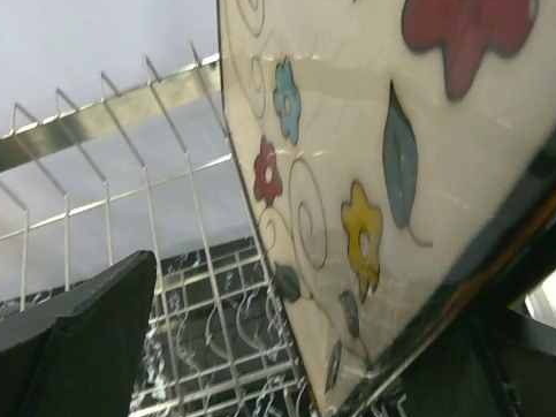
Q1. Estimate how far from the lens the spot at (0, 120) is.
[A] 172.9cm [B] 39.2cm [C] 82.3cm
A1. B

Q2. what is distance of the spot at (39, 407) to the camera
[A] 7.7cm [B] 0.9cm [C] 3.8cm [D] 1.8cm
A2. A

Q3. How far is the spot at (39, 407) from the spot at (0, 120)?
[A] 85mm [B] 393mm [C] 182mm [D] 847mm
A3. B

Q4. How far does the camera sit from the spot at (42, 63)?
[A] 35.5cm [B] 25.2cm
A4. A

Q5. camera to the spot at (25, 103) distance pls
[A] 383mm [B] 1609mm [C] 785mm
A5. A

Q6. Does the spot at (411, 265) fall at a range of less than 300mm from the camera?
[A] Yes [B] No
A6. A

